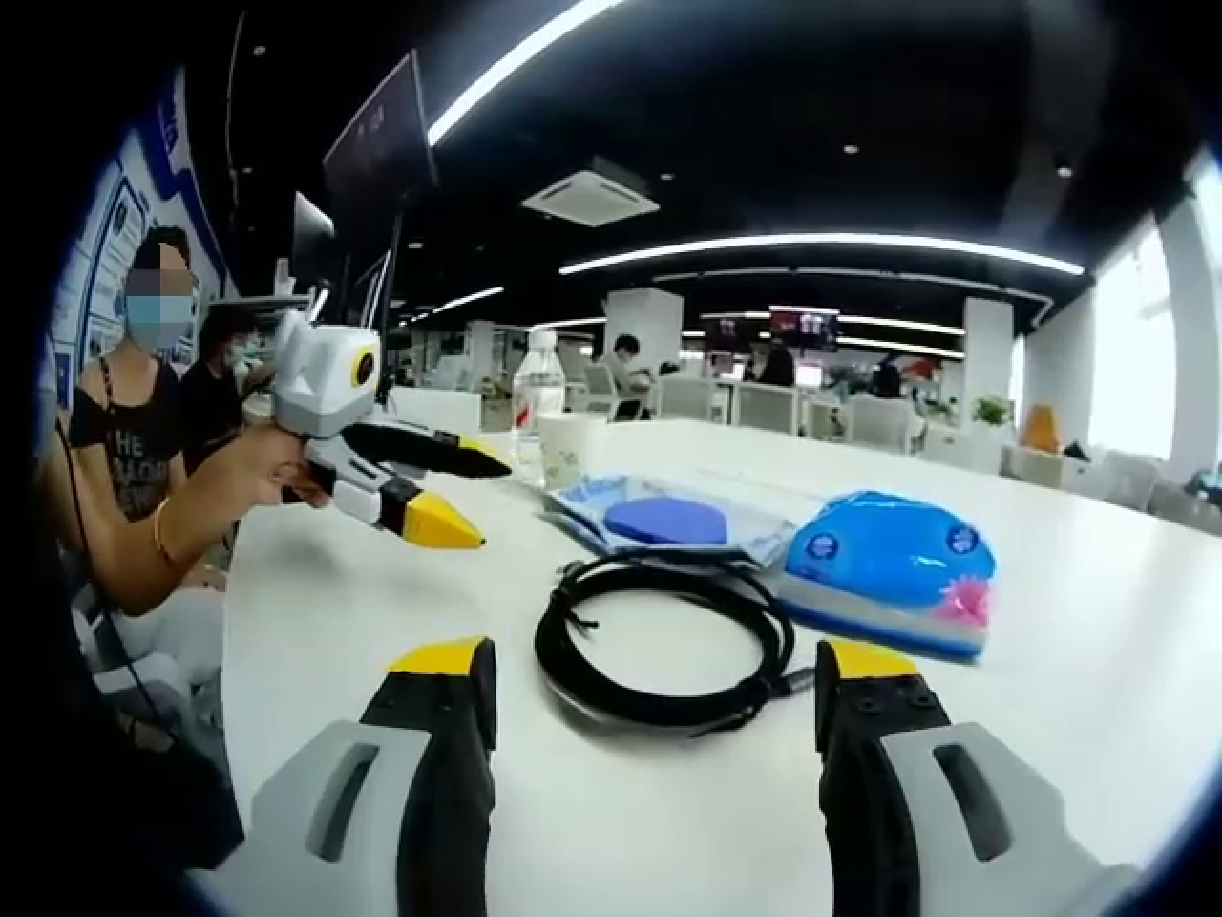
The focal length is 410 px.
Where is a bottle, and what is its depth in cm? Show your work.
Position in the image: (541, 373)
Endpoints: (512, 394), (564, 394)
Span in the image = 564 − 512 = 52 px
Physical span ≈ 5.9 cm
Distance from the camera = focal length × physical span ÷ span in the image = 410 × 5.9 ÷ 52 = 46.5 cm
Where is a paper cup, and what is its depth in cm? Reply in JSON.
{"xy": [566, 434], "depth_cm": 40.1}
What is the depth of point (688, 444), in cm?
84.7
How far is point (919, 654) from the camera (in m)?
0.171
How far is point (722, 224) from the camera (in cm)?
351.6
